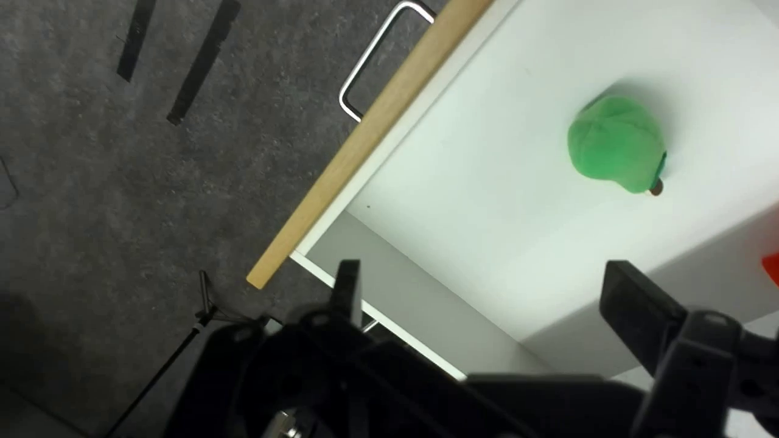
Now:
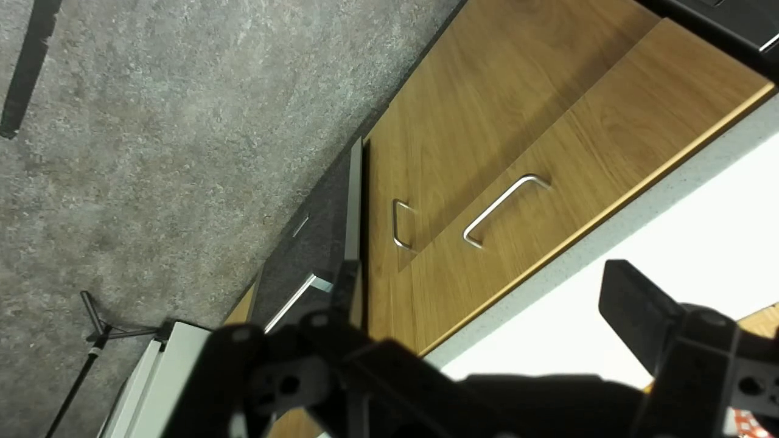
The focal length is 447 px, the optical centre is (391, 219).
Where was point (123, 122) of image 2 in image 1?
[264, 124]
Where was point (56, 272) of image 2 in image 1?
[185, 248]
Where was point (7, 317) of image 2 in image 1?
[141, 278]
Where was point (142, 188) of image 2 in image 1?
[268, 187]
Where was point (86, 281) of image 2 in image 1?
[206, 262]
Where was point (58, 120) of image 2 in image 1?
[214, 115]
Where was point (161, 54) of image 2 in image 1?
[309, 66]
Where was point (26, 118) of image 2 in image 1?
[191, 109]
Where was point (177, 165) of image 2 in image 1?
[301, 171]
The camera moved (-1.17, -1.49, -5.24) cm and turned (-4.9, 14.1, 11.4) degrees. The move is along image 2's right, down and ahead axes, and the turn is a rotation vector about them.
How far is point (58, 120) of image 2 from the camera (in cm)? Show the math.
Same point in image 1: (214, 115)
Lens distortion: small
Without the rotation = (214, 115) rotated by (4.9, -14.1, -11.4) degrees = (38, 111)
Disparity in x = 38 - 58 = -20 px
Pixels from centre = 38 - 391 = -353 px
Depth = (focal length * move right - pixels from centre * move ahead) / disparity = (447 * (-1.17) - (-353) * (-5.24)) / (-20) = (-522.99 - 1849.72) / (-20) = -2372.71 / (-20) = 118.6 cm
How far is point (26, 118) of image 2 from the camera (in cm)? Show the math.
Same point in image 1: (191, 109)
Lens distortion: small
Without the rotation = (191, 109) rotated by (4.9, -14.1, -11.4) degrees = (5, 108)
Disparity in x = 5 - 26 = -21 px
Pixels from centre = 5 - 391 = -386 px
Depth = (focal length * move right - pixels from centre * move ahead) / disparity = (447 * (-1.17) - (-386) * (-5.24)) / (-21) = (-522.99 - 2022.64) / (-21) = -2545.63 / (-21) = 121.2 cm
